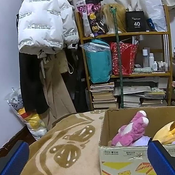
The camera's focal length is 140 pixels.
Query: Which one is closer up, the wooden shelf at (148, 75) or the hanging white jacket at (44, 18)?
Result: the hanging white jacket
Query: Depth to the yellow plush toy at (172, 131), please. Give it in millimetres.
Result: about 257 millimetres
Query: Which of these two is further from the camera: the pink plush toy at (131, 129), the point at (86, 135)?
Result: the point at (86, 135)
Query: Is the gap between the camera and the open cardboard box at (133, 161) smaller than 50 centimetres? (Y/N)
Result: Y
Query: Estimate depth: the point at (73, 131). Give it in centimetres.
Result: about 50.7 centimetres
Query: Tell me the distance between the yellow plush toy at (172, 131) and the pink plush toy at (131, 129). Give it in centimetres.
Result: about 9.5 centimetres
